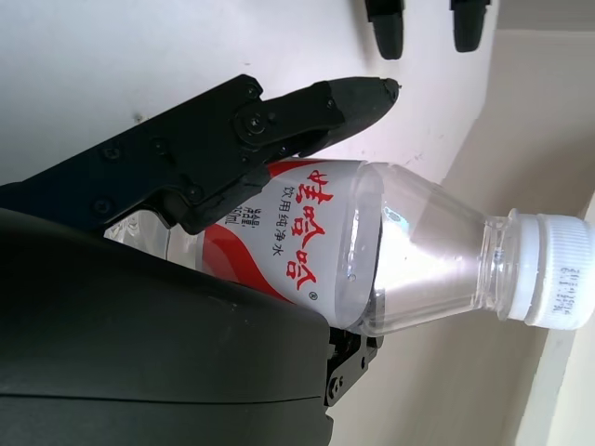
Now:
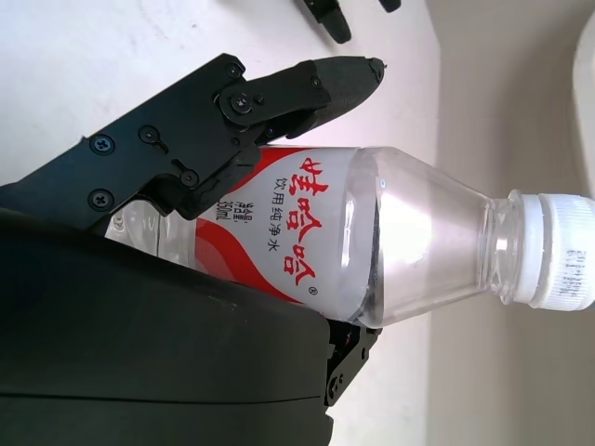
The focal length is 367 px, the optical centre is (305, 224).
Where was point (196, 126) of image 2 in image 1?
moved
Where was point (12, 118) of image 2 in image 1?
out of view
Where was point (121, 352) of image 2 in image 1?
on the gripper
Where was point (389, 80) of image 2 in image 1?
[420, 117]
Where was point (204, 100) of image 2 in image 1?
moved
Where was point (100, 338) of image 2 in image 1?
on the gripper
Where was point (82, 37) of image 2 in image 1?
out of view
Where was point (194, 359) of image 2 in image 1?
on the gripper
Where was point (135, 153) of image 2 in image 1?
on the gripper
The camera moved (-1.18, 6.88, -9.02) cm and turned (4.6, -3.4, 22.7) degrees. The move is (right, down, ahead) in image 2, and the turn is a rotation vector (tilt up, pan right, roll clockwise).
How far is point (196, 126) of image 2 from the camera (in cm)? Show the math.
Same point in image 1: it moved, so can't triangulate
Depth by eye ≈ 7.8 cm
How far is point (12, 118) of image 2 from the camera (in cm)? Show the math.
Same point in image 1: out of view, so can't triangulate
Depth by eye ≈ 15.2 cm
